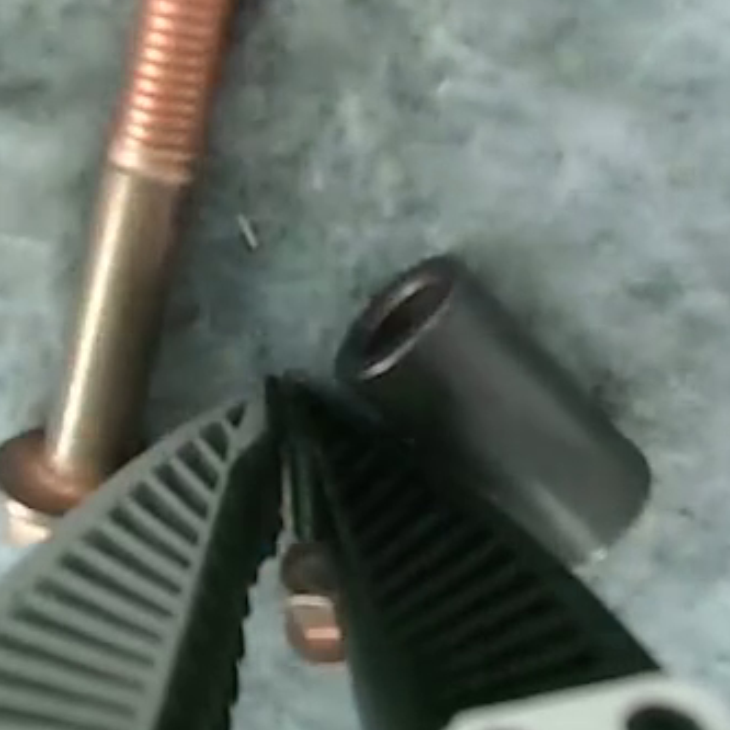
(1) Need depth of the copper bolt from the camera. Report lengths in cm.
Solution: Approx. 10.1 centimetres
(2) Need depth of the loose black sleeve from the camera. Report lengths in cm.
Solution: Approx. 10.5 centimetres
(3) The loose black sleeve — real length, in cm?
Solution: Approx. 3.8 centimetres
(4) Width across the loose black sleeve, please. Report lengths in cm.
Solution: Approx. 1.6 centimetres
